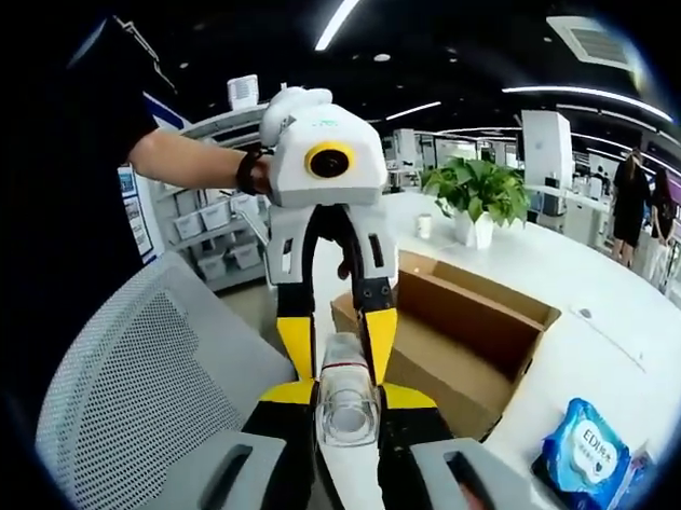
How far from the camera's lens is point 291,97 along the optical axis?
0.409 feet

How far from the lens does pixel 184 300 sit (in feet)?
0.713

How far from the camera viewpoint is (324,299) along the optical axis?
524 millimetres

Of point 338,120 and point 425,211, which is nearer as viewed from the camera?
point 338,120

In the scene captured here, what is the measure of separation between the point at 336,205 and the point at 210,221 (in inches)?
94.04

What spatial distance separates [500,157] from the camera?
4.470 m

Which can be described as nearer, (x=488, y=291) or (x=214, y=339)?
(x=214, y=339)

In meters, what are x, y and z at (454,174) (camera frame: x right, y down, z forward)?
(0.332, -0.246, 0.584)

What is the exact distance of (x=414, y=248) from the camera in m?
0.718

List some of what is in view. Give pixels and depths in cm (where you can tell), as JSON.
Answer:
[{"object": "chair", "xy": [134, 397]}, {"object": "blue pack", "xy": [587, 451]}, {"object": "clear cap", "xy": [346, 413]}, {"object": "box", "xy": [458, 332], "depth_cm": 33.3}, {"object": "potted plant", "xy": [474, 197], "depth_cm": 54.0}]

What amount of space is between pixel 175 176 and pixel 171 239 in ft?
8.374

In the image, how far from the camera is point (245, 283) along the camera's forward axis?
251.2cm

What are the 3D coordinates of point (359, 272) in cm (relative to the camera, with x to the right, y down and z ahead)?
(1.3, 1.1, 15.1)

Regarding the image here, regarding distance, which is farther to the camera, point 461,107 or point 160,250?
point 461,107

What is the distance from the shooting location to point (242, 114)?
1.822 metres

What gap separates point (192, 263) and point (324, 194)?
2740 mm

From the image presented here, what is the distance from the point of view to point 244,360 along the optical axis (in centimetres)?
25.1

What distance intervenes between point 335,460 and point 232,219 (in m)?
2.519
